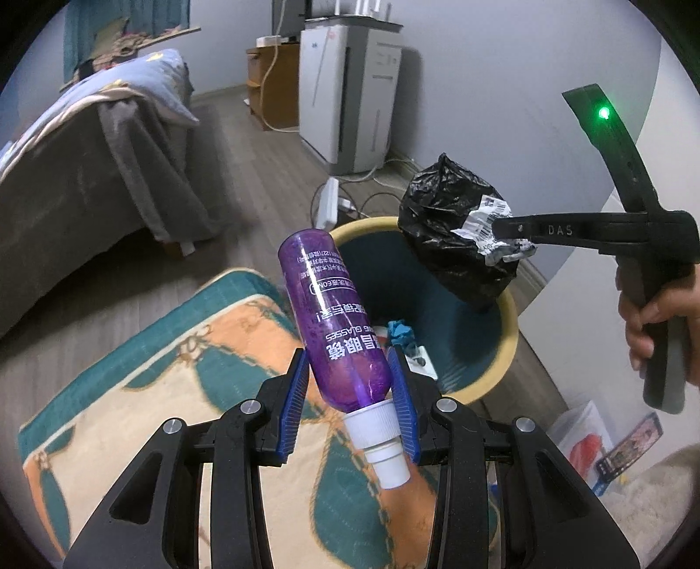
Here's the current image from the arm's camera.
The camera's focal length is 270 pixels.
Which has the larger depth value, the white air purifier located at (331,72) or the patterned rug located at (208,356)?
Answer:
the white air purifier
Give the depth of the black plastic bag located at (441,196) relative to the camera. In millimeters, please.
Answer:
about 235mm
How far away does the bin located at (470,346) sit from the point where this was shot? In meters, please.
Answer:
about 0.341m
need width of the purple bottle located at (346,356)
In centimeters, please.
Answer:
about 3.0cm
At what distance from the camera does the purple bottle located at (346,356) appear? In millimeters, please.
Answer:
about 103mm
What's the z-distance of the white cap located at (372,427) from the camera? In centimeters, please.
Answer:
about 9.4cm
